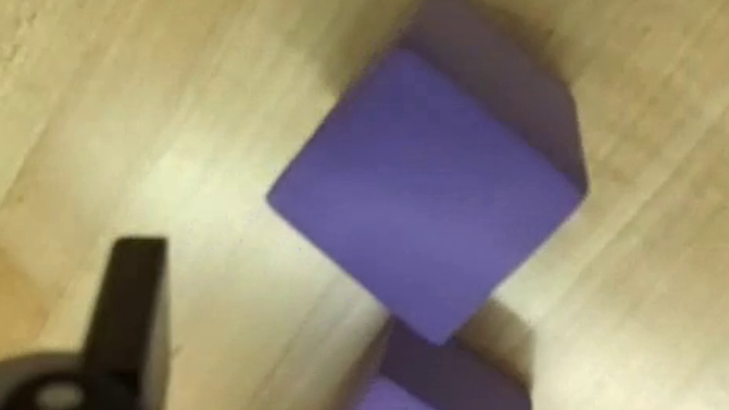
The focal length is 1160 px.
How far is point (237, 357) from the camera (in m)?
0.286
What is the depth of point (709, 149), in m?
0.247
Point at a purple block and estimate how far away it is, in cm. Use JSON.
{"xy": [426, 188], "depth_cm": 18.1}
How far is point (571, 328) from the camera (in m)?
0.264
